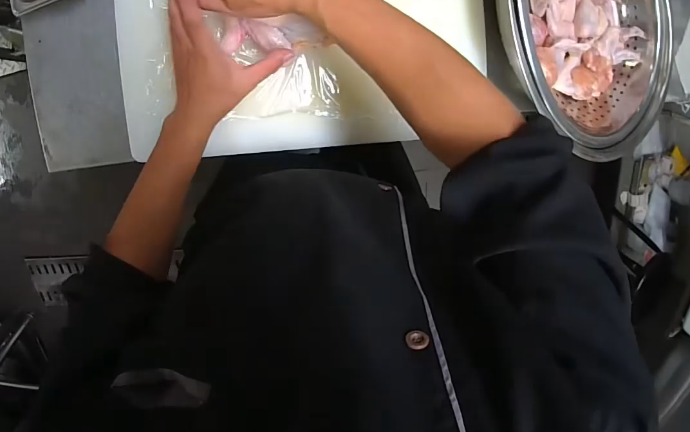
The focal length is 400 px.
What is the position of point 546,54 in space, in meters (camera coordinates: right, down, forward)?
(0.309, -0.217, 0.495)

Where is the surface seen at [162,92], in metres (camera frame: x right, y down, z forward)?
(-0.221, -0.150, 0.432)

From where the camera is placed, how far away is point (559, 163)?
0.238m

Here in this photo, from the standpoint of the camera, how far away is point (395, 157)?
55.8cm

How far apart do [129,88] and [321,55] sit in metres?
0.247

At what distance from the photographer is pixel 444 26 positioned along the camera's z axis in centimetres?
48.8

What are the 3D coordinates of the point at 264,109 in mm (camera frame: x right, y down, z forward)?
(-98, -130, 468)

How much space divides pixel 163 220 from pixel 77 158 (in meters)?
0.207

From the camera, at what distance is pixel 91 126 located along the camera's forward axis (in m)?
0.433

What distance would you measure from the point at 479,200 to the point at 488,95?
7.7cm

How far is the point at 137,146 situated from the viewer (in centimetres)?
45.3

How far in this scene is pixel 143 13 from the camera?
0.386m

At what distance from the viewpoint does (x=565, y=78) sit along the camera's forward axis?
21.77 inches

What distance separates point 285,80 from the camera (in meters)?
0.465

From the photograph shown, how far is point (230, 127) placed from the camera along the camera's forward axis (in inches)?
18.29
